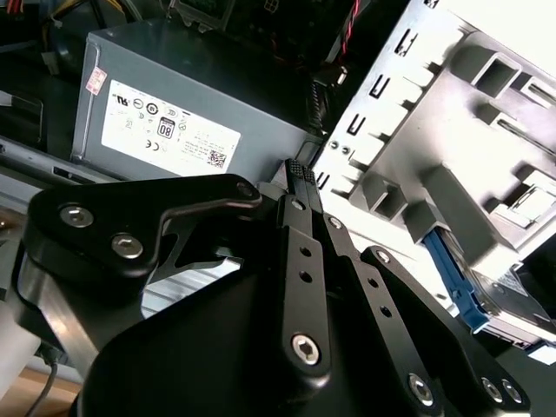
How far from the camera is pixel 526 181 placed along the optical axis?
0.364 metres

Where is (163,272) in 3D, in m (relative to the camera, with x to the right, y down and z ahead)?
(-0.031, 0.018, 0.094)

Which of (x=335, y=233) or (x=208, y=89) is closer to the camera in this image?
(x=335, y=233)

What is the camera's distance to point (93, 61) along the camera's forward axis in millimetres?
185

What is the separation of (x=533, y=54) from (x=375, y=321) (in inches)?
14.06

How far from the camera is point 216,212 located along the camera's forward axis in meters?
0.102

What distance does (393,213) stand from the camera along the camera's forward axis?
1.198 feet

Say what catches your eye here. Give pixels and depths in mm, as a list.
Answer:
- grey holder (453, 129): 351 mm
- disk (509, 304): 302 mm
- power supply (174, 95): 193 mm

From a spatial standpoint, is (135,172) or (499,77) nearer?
(135,172)

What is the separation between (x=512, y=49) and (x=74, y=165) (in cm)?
37.5

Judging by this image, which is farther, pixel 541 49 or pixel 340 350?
pixel 541 49

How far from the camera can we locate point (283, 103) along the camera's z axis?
22.4cm

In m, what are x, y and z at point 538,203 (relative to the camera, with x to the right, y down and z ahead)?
(0.290, -0.004, 0.377)

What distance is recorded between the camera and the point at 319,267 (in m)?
0.091

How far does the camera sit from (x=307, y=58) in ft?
1.006

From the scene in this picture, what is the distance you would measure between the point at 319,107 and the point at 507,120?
0.635 feet

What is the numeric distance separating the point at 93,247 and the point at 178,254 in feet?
0.105

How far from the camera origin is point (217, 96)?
0.192 metres
